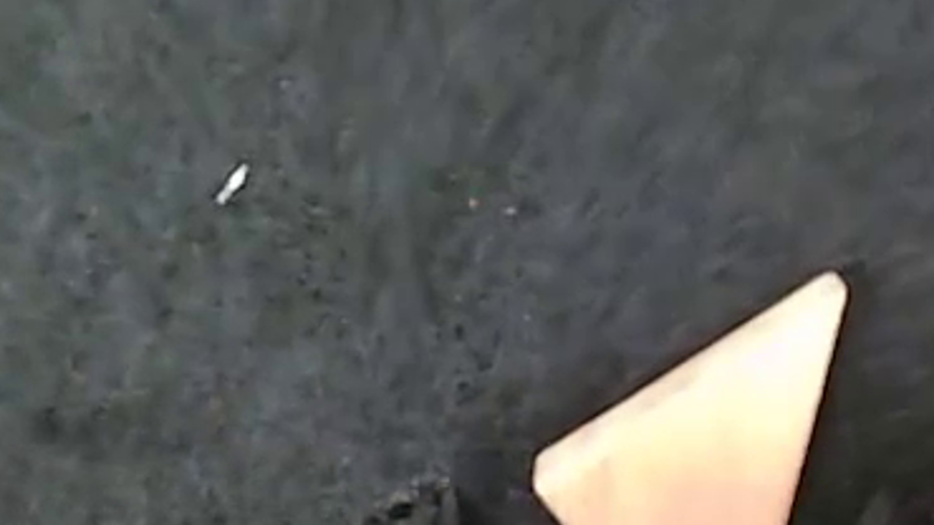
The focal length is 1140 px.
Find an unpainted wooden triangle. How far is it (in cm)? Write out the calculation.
Pixel: (697, 490)
Edge pixels: (556, 443), (790, 505)
Size in pixels = √((790 − 556)² + (505 − 443)²) = 242 px
True size ≈ 2.5 cm
Distance = focal length × true size / size in pixels = 1140 × 2.5 / 242 = 11.8 cm
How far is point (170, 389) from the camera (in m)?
0.123
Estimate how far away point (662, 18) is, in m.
0.106
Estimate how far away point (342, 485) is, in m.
0.125
